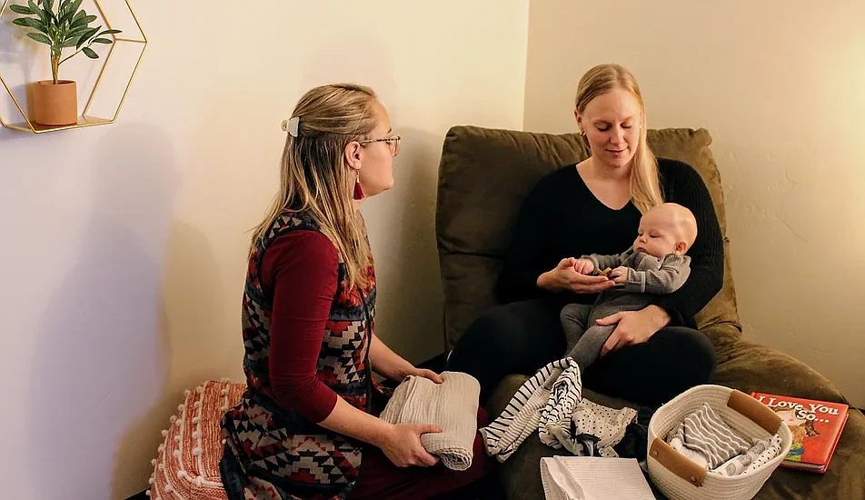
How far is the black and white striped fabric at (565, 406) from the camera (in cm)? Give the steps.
Opposite edges: (480, 429), (626, 429)
Real span ≈ 29.0 cm
Apparent span = 626 − 480 = 146 px
Focal length ≈ 810 px
Depth = focal length × real span / apparent span = 810 × 29.0 / 146 = 160.9 cm
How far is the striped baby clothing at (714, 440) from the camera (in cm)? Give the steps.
Opposite edges: (682, 418), (729, 460)
Real span ≈ 11.5 cm
Apparent span = √((729 − 682)² + (460 − 418)²) = 63 px
Depth = focal length × real span / apparent span = 810 × 11.5 / 63 = 147.9 cm
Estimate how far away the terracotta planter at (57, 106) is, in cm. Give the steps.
Opposite edges: (52, 80), (52, 127)
Real span ≈ 8.2 cm
Apparent span = 127 − 80 = 47 px
Depth = focal length × real span / apparent span = 810 × 8.2 / 47 = 141.3 cm
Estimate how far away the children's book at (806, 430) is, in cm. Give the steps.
Opposite edges: (763, 404), (847, 405)
Real span ≈ 16.3 cm
Apparent span = √((847 − 763)² + (405 − 404)²) = 84 px
Depth = focal length × real span / apparent span = 810 × 16.3 / 84 = 157.2 cm
